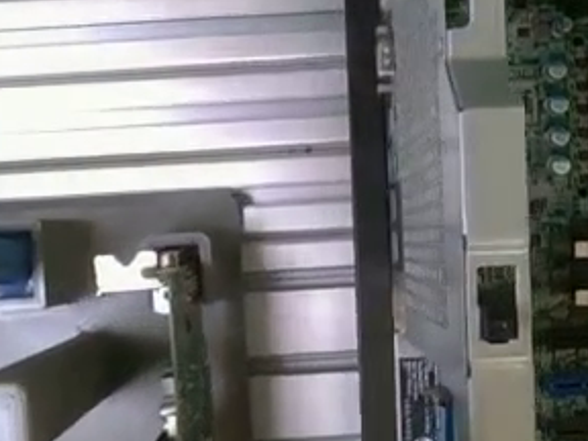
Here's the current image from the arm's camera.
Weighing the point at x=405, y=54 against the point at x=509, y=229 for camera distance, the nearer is the point at x=509, y=229.
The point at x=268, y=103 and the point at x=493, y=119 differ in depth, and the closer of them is the point at x=493, y=119.
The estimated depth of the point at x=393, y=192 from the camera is 13.6 inches.
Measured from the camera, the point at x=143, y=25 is 15.0 inches away.
